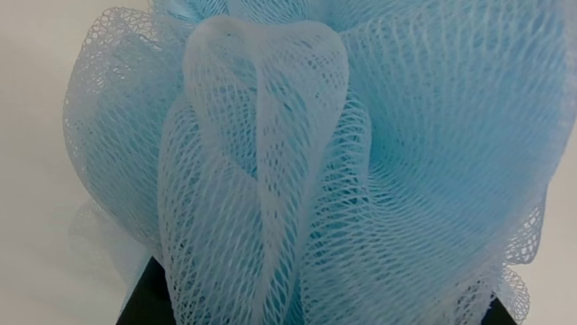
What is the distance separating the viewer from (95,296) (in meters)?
0.217

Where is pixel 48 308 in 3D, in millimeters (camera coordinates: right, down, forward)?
(-124, 75, 211)

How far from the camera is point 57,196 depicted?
8.48 inches

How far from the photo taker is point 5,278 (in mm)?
207

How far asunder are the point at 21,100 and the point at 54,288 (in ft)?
0.322

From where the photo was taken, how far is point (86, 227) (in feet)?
0.714

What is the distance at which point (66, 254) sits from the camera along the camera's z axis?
0.215 metres

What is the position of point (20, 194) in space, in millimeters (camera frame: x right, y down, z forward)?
(-137, 16, 211)

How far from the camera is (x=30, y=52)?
0.217 meters

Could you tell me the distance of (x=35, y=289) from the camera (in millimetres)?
210

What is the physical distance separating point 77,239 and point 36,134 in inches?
2.28

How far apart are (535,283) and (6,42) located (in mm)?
332

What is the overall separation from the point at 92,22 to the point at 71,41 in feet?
0.049

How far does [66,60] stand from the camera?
0.724 feet

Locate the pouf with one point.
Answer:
[337,144]
